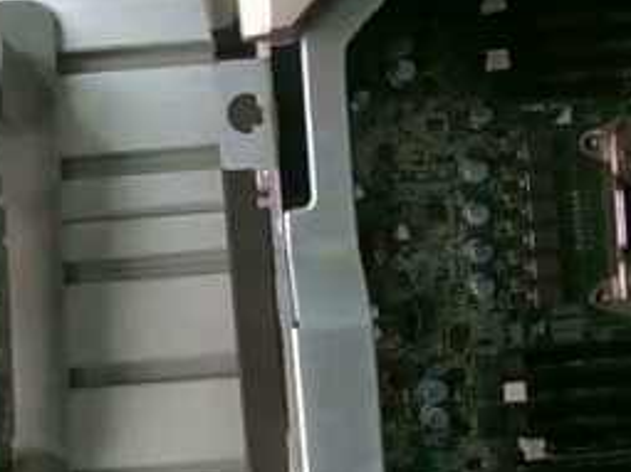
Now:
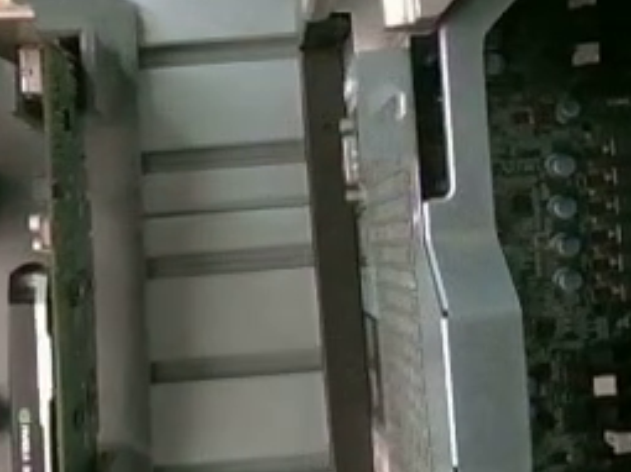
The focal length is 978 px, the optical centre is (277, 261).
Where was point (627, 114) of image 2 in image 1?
[541, 120]
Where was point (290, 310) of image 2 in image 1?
[211, 315]
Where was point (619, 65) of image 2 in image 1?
[533, 71]
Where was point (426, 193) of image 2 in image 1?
[288, 204]
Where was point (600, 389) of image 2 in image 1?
[510, 395]
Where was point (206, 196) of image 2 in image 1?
[128, 201]
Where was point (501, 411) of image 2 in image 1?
[352, 421]
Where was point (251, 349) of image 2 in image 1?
[169, 355]
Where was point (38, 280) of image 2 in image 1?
out of view
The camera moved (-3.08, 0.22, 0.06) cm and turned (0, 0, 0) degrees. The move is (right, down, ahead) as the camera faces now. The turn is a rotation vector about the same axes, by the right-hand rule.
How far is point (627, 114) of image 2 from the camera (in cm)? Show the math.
In image 1: (541, 120)
Lens distortion: small
Without the rotation = (541, 120) rotated by (0, 0, 0) degrees = (541, 120)
Disparity in x = 541 - 627 = -86 px
Pixels from centre = 541 - 277 = 264 px
Depth = (focal length × move right - pixels from centre × move ahead) / disparity = (978 × (-3.08) - 264 × 0.06) / (-86) = (-3012.24 - 15.84) / (-86) = -3028.08 / (-86) = 35.2 cm
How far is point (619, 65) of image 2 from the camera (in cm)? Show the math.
In image 1: (533, 71)
Lens distortion: small
Without the rotation = (533, 71) rotated by (0, 0, 0) degrees = (533, 71)
Disparity in x = 533 - 619 = -86 px
Pixels from centre = 533 - 277 = 256 px
Depth = (focal length × move right - pixels from centre × move ahead) / disparity = (978 × (-3.08) - 256 × 0.06) / (-86) = (-3012.24 - 15.36) / (-86) = -3027.6 / (-86) = 35.2 cm
